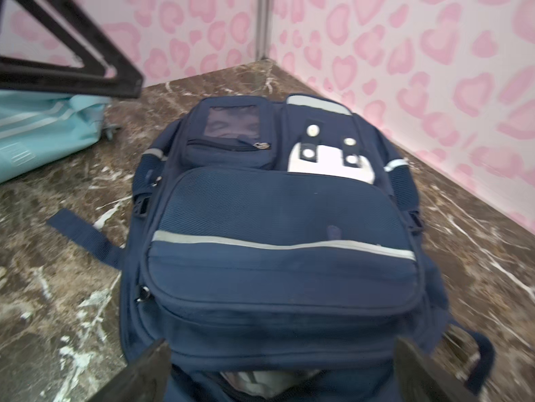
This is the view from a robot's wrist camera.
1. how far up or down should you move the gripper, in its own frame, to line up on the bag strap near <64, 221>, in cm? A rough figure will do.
6 down
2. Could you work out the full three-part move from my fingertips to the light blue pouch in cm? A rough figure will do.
35 to the left, then 3 up, then 26 forward
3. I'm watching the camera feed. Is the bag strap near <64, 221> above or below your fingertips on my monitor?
Above
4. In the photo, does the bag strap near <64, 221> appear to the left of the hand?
Yes
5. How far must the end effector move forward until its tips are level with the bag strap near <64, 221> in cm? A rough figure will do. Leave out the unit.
19
